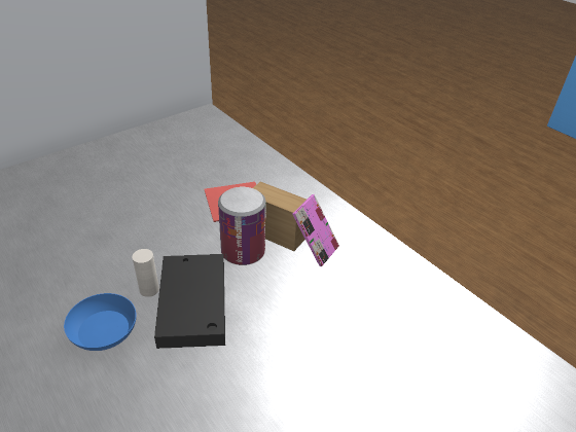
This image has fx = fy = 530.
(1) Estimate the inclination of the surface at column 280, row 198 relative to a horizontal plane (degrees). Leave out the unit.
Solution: 0
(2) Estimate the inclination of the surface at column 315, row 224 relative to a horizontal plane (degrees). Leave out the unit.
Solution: 57
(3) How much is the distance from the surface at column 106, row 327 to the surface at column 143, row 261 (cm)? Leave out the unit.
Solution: 11
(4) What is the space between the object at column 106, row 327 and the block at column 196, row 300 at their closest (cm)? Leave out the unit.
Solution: 3
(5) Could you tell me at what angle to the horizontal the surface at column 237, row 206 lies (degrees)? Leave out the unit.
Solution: 1
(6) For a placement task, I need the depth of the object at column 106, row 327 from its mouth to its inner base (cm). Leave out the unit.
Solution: 2
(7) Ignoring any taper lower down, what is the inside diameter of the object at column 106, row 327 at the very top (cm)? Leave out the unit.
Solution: 10
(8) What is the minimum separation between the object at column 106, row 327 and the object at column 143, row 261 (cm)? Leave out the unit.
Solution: 3
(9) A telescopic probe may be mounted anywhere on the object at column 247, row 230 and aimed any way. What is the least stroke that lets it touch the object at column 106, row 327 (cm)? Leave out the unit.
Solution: 18
